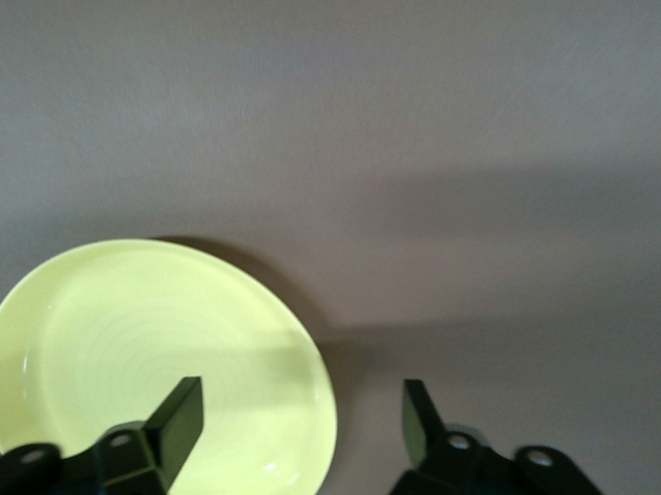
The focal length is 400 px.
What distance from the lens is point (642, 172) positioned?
17.7cm

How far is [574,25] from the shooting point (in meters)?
0.168

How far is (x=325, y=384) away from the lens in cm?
19.2

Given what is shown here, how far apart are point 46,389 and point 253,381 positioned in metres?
0.116

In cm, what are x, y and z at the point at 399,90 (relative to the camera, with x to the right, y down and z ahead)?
(3.0, -7.1, 17.8)

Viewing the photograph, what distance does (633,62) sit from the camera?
0.169 meters

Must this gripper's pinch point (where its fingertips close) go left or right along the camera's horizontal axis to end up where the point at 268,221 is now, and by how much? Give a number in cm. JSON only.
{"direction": "left", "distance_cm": 2.1}

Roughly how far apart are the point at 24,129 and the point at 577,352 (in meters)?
0.293

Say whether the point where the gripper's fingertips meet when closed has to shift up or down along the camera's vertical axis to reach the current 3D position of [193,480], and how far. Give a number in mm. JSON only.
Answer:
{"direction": "down", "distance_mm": 70}

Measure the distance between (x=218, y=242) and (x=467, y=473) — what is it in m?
0.149

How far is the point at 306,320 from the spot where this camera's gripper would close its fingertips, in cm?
4.7

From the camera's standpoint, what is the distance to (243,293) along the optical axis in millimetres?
195

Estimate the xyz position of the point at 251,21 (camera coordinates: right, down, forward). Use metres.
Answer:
(-0.037, -0.102, 0.177)

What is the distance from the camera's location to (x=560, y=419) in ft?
0.661

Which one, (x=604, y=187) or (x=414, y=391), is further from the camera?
(x=604, y=187)

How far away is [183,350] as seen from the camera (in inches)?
8.13

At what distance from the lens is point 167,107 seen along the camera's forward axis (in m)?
0.187

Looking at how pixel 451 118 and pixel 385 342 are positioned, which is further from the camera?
pixel 385 342

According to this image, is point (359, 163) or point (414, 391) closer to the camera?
point (414, 391)

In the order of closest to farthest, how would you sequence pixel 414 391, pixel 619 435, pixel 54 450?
pixel 54 450 → pixel 414 391 → pixel 619 435

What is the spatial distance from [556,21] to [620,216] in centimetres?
9.1

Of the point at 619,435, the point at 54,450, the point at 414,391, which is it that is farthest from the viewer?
the point at 619,435

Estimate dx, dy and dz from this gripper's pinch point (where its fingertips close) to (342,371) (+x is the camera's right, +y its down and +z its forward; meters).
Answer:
(0.016, 0.004, 0.044)

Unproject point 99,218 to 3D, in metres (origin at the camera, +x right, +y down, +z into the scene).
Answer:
(-0.118, -0.016, 0.201)

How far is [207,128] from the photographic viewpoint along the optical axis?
188mm

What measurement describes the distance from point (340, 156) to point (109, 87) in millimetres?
114

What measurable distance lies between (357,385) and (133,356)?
119 millimetres
